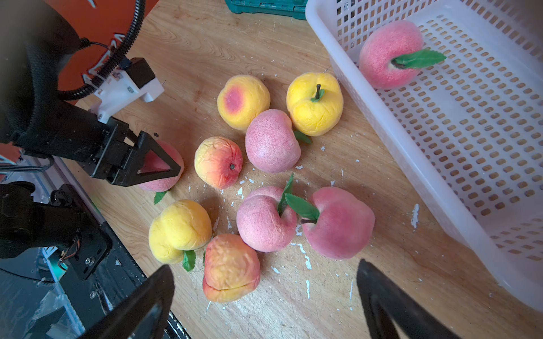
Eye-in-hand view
<question>Is the pink peach located at (266, 230) on the right-hand or left-hand side of the basket located at (457, 125) in this picture?</question>
<answer>left</answer>
<question>Which side is the yellow-orange peach located at (232, 264) on compared to the basket located at (457, 125) in the image, right or left?</question>
<answer>left</answer>
<question>What displacement of the leaf located at (425, 58), in camera-frame left/right, up/down and forward/back, would make it coincide with the pink peach located at (266, 230)? (in inches)</question>
<answer>left by 7.0 inches / down by 7.0 inches / back by 0.2 inches</answer>
<question>Please say whether the yellow-orange peach located at (232, 264) is narrow enough for gripper fingers that open to 2 inches. (yes/no)</question>
<answer>no</answer>
